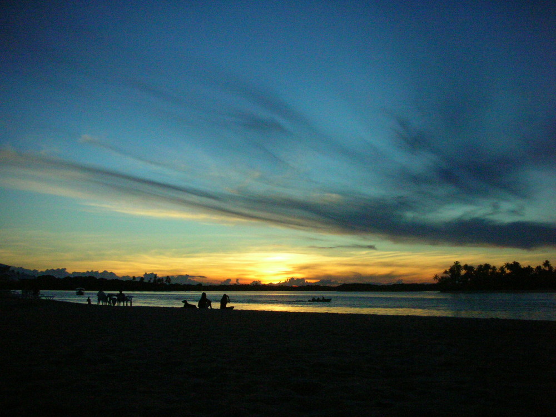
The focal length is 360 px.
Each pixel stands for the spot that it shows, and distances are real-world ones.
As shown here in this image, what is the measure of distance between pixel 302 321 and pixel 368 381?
41.4ft

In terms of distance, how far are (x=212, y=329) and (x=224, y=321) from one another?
158 inches

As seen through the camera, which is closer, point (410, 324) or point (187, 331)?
point (187, 331)

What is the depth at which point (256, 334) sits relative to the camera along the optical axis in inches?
494

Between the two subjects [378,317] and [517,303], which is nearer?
[378,317]

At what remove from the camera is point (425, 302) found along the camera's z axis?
70500 mm

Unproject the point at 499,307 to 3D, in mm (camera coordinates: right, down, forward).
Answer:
(30964, 13792, 50500)

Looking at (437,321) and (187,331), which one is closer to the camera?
(187,331)

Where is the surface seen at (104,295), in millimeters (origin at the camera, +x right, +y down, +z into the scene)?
(-17120, 8601, 35719)

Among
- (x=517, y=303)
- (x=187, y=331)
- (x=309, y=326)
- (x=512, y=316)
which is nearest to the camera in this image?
(x=187, y=331)

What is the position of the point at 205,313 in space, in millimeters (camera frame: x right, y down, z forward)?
(-4729, 6920, 23734)

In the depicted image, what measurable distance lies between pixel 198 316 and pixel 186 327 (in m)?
6.74

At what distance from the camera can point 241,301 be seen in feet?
233

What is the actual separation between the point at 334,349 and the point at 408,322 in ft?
30.8

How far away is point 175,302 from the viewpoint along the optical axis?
58219 mm

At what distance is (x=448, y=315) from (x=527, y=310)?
1545 cm

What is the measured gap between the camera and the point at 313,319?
775 inches

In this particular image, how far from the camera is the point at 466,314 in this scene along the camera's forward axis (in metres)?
35.9

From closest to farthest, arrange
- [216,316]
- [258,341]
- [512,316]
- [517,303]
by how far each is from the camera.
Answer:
1. [258,341]
2. [216,316]
3. [512,316]
4. [517,303]

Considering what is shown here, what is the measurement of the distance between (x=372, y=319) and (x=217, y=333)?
9.70m

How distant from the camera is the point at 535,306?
5241 centimetres

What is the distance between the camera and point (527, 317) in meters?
31.3

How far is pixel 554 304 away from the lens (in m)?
55.8
